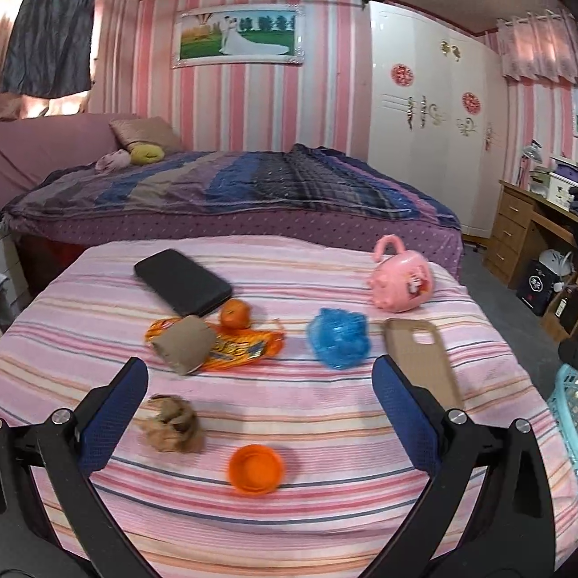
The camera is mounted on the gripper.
Operator: In the wrist camera image, which vertical direction is the small orange fruit @ (235, 314) from the orange bottle cap @ (256, 469)? Reply with down or up.
Robot: up
Operator: Tell me whether the cardboard tube is left or right of the pink toy bag @ (401, 278) in the image.
Robot: left
Operator: The tan phone case @ (423, 360) stays where it is. Does the orange bottle cap @ (256, 469) need to be moved left or right to reach it?
Robot: right
Operator: The black phone stays put; to reach it, must the orange bottle cap @ (256, 469) move farther from the camera or closer to it?
Robot: farther
Operator: If the robot picked up the tan phone case @ (423, 360), would it need to carry it left or right to reach the orange wrapper?
Robot: left
